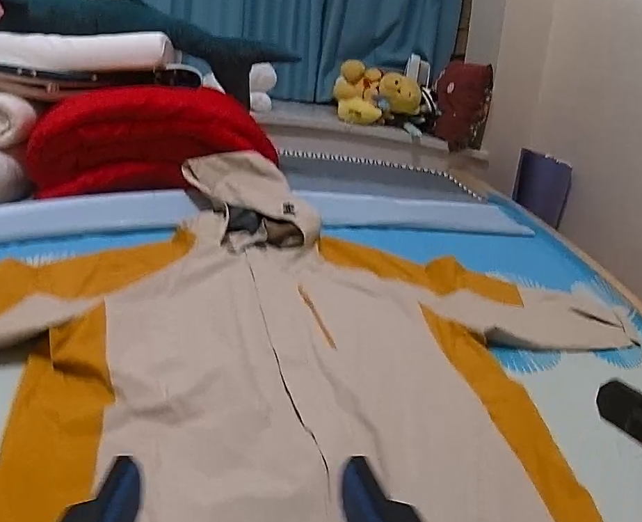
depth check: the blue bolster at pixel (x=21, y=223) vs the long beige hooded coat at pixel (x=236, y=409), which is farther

The blue bolster.

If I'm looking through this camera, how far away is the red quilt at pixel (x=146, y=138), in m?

Approx. 0.81 m.

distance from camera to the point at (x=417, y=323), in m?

Approx. 0.60 m.

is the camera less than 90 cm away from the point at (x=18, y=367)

Yes.

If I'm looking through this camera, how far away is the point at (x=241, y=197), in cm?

Approx. 83 cm.

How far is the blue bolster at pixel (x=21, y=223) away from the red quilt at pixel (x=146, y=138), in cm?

Approx. 30 cm.

